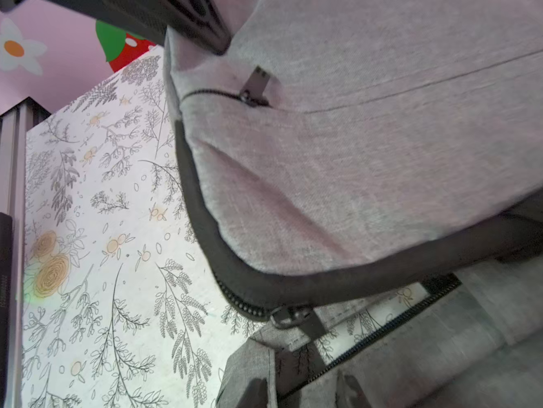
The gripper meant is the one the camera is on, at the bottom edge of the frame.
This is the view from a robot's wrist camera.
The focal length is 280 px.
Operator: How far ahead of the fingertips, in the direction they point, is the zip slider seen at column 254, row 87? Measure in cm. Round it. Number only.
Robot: 7
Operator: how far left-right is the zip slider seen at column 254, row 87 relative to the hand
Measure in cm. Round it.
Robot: left: 2
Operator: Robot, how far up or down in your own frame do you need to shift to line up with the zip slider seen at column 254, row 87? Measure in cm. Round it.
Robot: up: 9
